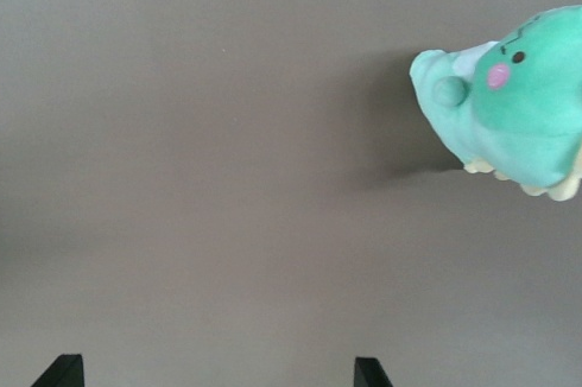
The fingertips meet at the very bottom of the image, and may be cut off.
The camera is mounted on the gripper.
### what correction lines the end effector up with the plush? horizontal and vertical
right by 0.195 m, up by 0.105 m

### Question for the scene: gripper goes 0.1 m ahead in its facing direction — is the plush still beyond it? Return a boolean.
true

